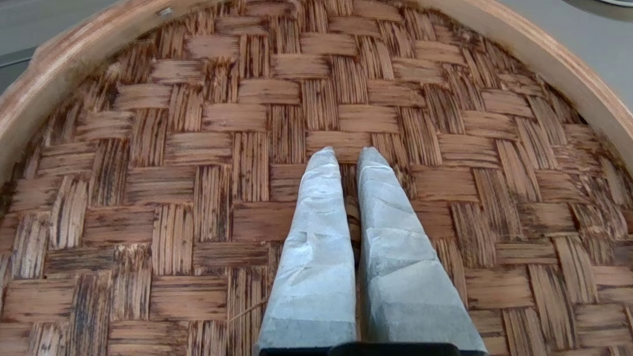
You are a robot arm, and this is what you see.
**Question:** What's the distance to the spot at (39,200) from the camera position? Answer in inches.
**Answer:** 5.4 inches.

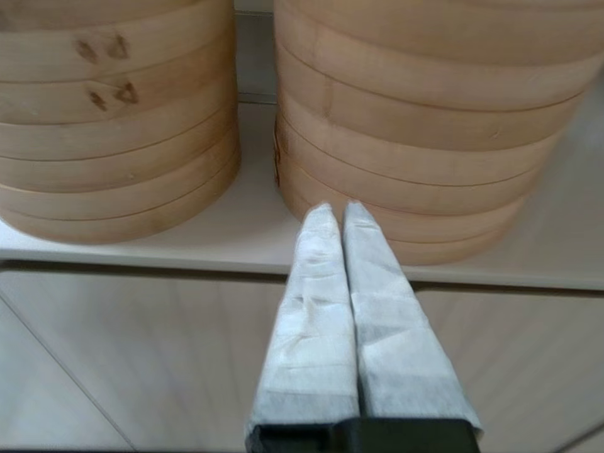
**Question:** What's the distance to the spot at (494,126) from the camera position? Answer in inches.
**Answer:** 9.0 inches.

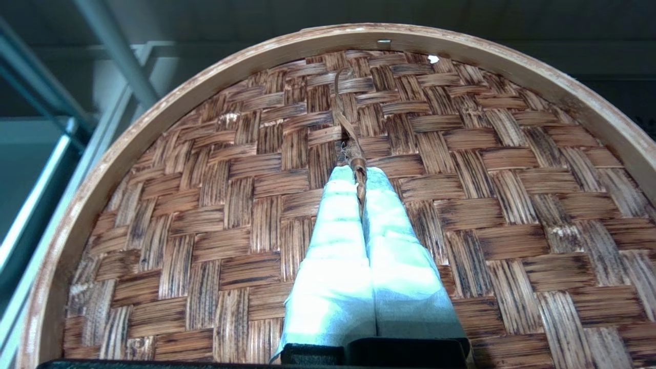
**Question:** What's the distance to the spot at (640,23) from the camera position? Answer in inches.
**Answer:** 23.9 inches.

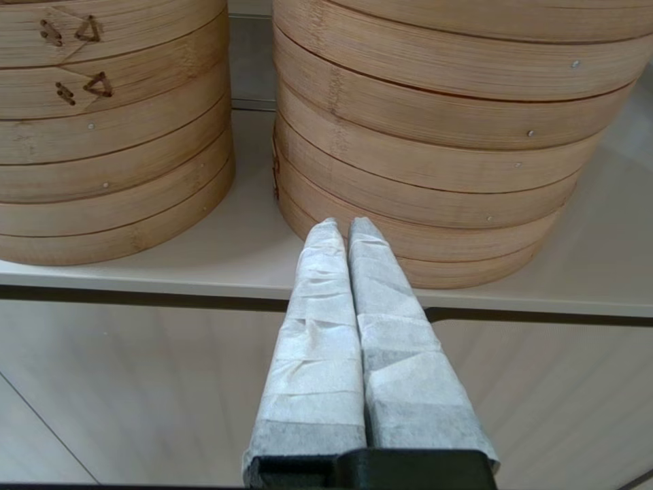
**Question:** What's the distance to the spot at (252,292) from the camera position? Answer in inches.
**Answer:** 11.4 inches.

